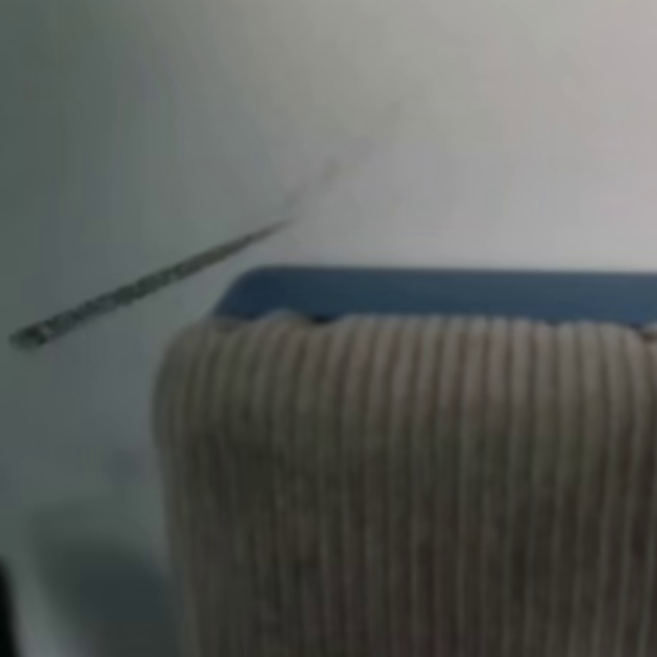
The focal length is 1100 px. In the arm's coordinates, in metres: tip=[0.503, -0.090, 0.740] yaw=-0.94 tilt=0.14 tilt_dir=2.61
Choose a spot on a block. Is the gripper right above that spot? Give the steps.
Block: pixel (487, 522)
Going straight down, the gripper lands at: (396, 580)
Error right in the picture ≈ 0.009 m
Error up in the picture ≈ 0.021 m
Picture right, in the arm's axes = (cos(yaw), sin(yaw)) = (cos(-0.94), sin(-0.94)) = (0.590, -0.808)
Picture up, in the arm's axes = (-sin(yaw), cos(yaw)) = (0.808, 0.590)
Move = error right * picture right + error up * picture up = 0.009 * (0.590, -0.808) + 0.021 * (0.808, 0.590) = (0.022, 0.005) m
Goal = tip + move = (0.503, -0.090) + (0.022, 0.005) = (0.525, -0.085) m
Distance to move = sqrt(0.022^2 + 0.005^2) = 0.023 m
Lined up (within 0.02 m)? 0.023 >= 0.02, so no
